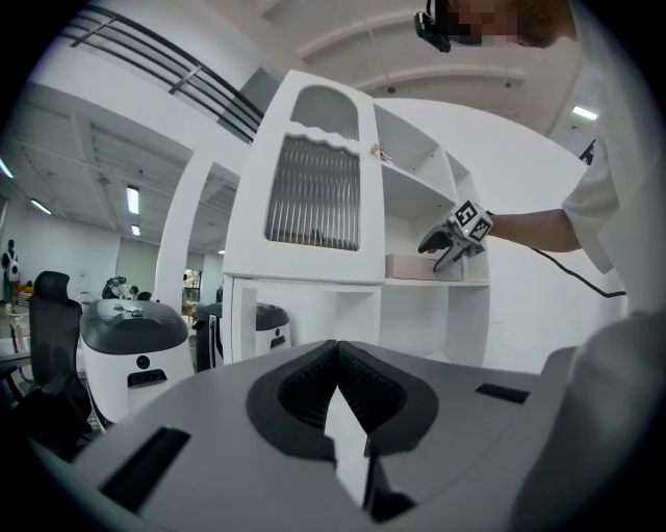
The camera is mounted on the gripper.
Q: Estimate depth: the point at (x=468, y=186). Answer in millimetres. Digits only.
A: 664
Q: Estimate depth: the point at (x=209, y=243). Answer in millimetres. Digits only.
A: 3494
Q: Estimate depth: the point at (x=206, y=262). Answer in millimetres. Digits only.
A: 3615
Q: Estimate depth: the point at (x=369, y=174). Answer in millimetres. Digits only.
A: 333
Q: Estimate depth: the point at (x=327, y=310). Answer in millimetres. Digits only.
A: 1071
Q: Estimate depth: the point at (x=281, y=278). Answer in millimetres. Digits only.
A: 251
